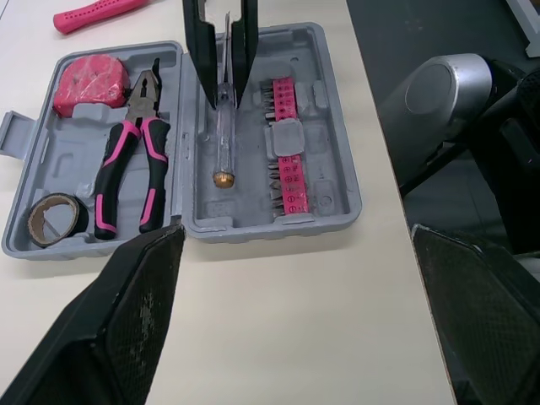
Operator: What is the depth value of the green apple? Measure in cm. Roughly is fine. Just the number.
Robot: Can't see any green apple
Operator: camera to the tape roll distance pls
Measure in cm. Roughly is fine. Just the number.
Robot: 23
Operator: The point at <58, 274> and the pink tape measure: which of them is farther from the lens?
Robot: pink tape measure
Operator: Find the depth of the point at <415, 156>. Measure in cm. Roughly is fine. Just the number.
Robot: 40
